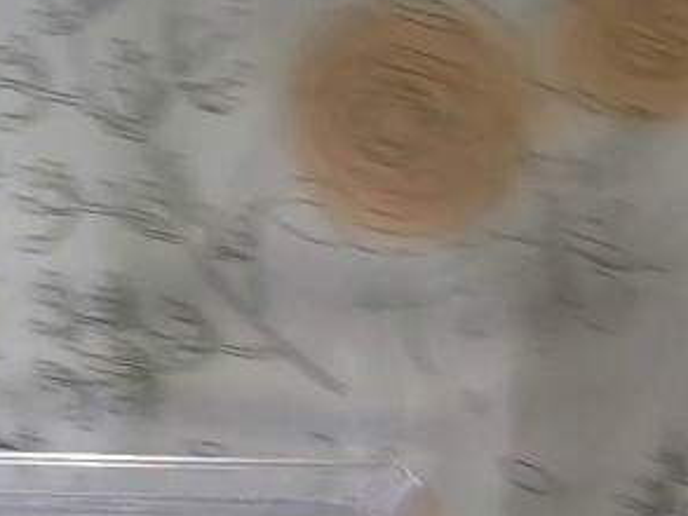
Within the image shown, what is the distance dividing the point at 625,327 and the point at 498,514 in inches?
1.49

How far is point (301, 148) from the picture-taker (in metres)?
0.153

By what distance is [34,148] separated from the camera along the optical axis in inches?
6.67

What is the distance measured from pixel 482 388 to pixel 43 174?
88 mm

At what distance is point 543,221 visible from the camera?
0.142m

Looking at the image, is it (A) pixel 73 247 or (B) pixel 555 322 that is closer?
(B) pixel 555 322

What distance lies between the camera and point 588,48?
0.450 feet

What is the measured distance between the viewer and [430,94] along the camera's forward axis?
0.146 metres

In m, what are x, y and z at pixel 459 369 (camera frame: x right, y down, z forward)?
(0.019, 0.018, 0.150)

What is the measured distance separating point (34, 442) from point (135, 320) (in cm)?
3.5

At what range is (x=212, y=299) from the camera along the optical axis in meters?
0.162

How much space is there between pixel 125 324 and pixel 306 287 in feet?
0.119

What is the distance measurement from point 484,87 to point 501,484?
6.4 cm

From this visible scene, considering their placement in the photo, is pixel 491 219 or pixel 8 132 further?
pixel 8 132

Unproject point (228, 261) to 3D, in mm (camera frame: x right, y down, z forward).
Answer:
(-20, 1, 160)

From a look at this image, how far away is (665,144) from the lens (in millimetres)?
135

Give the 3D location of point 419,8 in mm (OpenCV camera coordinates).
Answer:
(12, -39, 145)

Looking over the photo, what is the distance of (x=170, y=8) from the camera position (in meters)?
0.158

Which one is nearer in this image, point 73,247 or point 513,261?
point 513,261

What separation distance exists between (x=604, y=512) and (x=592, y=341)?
2.8 centimetres

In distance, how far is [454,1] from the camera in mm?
143
